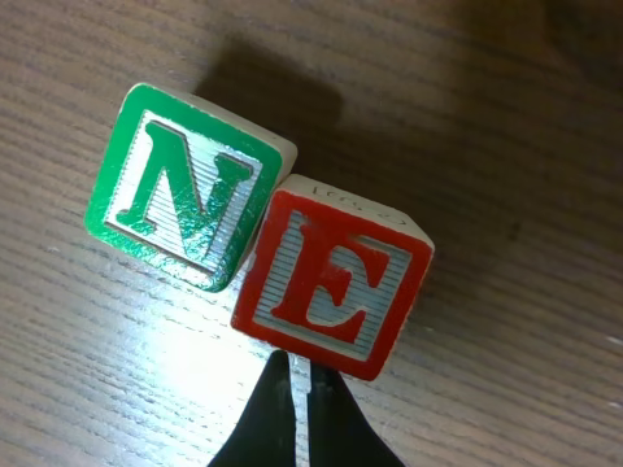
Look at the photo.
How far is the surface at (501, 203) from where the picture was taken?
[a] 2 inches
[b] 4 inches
b
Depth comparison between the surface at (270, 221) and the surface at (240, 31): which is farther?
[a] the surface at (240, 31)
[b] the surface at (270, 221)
a
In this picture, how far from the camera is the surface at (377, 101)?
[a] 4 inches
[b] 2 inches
a
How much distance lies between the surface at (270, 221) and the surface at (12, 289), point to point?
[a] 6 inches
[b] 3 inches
b
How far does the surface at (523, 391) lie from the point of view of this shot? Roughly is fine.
4 inches
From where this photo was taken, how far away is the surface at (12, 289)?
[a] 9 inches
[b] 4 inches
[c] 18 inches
b
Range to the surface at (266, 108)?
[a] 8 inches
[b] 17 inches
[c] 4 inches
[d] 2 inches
c
